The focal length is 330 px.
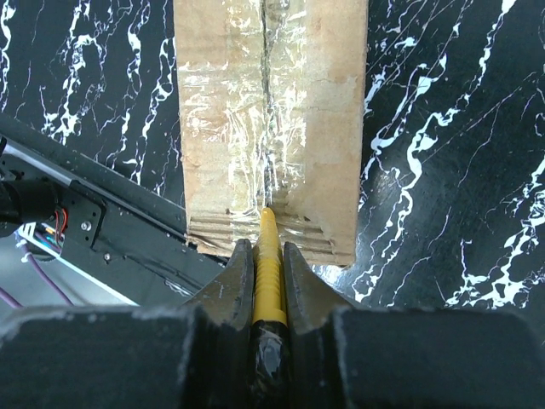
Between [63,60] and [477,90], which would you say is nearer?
[477,90]

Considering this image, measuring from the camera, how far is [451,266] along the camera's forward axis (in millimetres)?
374

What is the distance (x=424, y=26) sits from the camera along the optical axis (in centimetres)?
35.1

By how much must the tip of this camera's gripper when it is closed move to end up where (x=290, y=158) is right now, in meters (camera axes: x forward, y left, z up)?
(0.040, -0.010, 0.048)

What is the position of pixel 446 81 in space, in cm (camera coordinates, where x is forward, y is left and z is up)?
(35.2, -18.2, 13.5)

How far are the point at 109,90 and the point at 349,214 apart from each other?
417 mm

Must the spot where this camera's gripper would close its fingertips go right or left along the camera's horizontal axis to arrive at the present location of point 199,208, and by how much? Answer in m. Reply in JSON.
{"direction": "left", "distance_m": 0.045}

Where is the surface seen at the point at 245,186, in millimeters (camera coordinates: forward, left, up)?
(196, 18, 13)

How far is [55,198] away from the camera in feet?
1.591

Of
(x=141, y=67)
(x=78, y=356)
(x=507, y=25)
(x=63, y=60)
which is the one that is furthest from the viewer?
(x=63, y=60)

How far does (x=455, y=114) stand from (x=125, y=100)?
412 millimetres

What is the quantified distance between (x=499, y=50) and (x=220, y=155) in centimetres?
32.4

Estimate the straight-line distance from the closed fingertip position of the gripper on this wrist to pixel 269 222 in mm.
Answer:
18

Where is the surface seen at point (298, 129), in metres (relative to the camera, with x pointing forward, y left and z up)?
(0.185, -0.013, 0.044)

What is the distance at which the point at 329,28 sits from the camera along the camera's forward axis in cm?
17.2

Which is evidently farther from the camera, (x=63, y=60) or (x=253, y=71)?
(x=63, y=60)

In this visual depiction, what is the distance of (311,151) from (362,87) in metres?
0.043

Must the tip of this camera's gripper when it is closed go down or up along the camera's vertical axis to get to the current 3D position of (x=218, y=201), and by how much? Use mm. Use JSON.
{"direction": "up", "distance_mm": 23}

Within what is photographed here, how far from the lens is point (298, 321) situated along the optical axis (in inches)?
2.65

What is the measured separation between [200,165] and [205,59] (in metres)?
0.060

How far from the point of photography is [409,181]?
374 mm

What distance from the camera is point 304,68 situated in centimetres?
17.9

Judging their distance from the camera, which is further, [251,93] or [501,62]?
[501,62]

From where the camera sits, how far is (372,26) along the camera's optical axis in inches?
14.33

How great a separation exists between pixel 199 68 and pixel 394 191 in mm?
268

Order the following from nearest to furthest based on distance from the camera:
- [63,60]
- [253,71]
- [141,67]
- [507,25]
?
[253,71], [507,25], [141,67], [63,60]

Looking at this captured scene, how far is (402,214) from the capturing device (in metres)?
0.380
